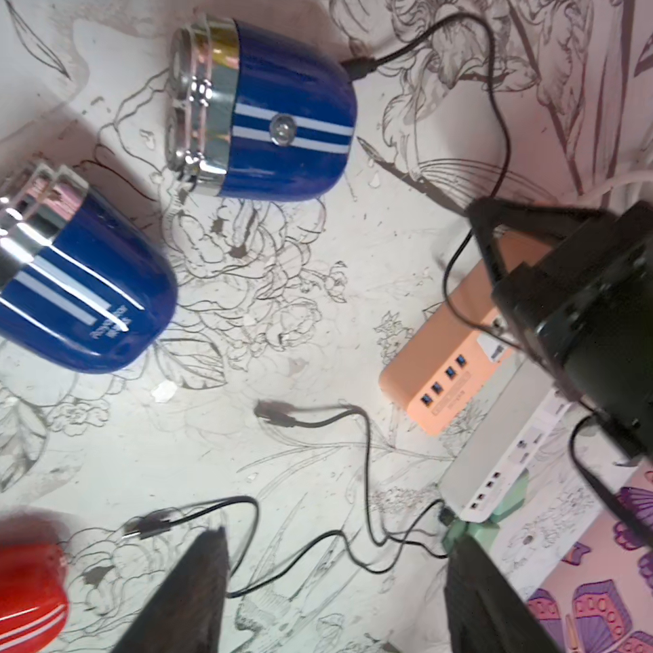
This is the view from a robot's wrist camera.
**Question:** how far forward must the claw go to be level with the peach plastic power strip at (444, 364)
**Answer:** Something like 170 millimetres.

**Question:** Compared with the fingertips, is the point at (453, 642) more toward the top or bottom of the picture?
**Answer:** The point at (453, 642) is nearer the bottom of the picture than the fingertips.

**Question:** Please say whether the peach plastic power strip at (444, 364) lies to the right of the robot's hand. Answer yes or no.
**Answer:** Yes.

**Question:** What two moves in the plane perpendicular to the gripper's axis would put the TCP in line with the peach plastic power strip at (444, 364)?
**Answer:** It's 64 millimetres to the right and 70 millimetres down in the gripper's frame.

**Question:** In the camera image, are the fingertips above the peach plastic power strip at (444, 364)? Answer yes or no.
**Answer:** No.

